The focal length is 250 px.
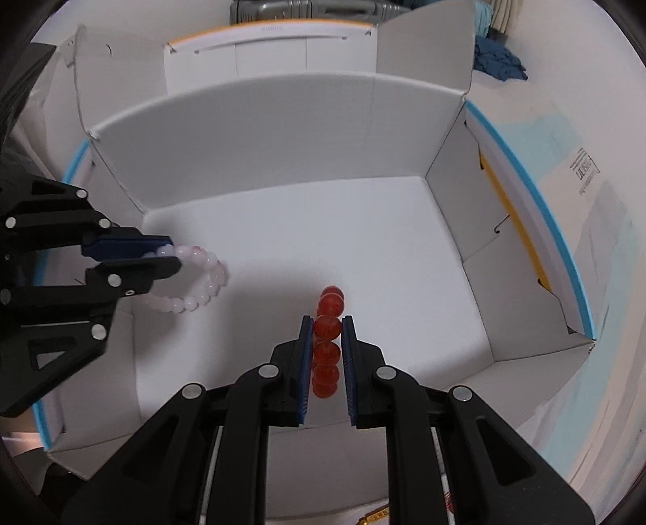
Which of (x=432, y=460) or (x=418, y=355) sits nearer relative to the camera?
(x=432, y=460)

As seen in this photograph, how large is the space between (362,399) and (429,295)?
164 millimetres

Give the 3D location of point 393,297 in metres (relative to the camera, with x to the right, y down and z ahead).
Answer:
(0.054, 0.030, 0.205)

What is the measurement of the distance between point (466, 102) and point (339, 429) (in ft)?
0.93

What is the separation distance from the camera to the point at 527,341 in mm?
145

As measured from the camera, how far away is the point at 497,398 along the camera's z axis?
10.8cm

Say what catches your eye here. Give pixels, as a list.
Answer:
- red bead bracelet (329, 327)

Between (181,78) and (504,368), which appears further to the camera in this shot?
(181,78)

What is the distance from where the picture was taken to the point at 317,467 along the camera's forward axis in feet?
0.29

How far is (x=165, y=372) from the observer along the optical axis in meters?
0.16

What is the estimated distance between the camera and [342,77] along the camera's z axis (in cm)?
14.5

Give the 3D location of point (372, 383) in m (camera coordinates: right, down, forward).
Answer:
(0.014, 0.038, 0.072)

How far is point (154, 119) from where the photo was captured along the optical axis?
130 mm

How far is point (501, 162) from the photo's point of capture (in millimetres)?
150

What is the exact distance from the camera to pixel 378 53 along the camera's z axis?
288mm

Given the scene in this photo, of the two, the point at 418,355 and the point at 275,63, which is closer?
the point at 418,355

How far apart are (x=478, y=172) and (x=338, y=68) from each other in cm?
28.3

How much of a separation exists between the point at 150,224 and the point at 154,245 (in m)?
0.12
